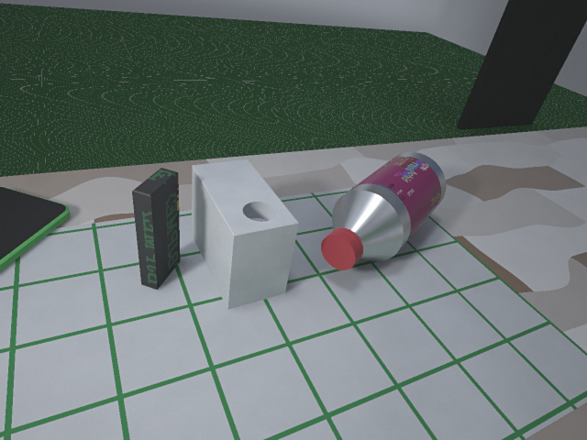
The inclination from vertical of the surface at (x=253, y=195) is 90 degrees.
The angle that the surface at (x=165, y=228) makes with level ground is 90 degrees.
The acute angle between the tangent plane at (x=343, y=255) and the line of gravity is 0 degrees.
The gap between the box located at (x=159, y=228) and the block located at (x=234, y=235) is 1.8 centimetres.
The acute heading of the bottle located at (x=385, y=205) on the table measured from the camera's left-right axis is 54 degrees.
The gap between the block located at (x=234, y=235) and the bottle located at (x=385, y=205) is 3.2 centimetres.
